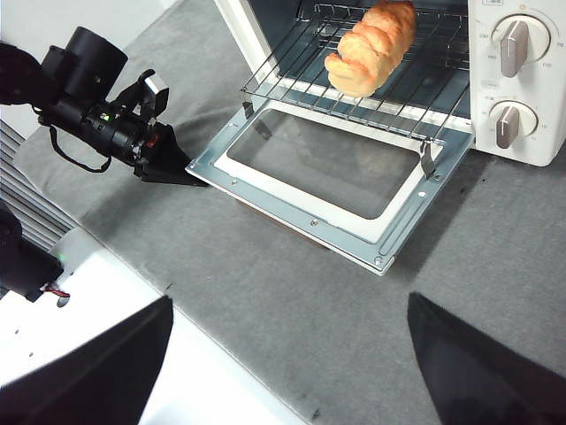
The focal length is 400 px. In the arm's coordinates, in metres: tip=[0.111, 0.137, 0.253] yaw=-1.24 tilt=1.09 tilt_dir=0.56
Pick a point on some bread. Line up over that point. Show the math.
Bread: pixel (371, 49)
Spot straight below the gripper: below the picture
Gap right in the picture: about 0.035 m
Gap up in the picture: about 0.297 m
Picture right, in the arm's axes = (cos(yaw), sin(yaw)) = (cos(-1.24), sin(-1.24)) = (0.325, -0.946)
Picture up, in the arm's axes = (-sin(yaw), cos(yaw)) = (0.946, 0.325)
Move = gap right * picture right + gap up * picture up = 0.035 * (0.325, -0.946) + 0.297 * (0.946, 0.325) = (0.292, 0.063) m
New position = tip + move = (0.111, 0.137) + (0.292, 0.063) = (0.403, 0.200) m
Distance to move = sqrt(0.292^2 + 0.063^2) = 0.299 m
Lined up before the move (within 0.02 m)? 0.299 >= 0.02, so no
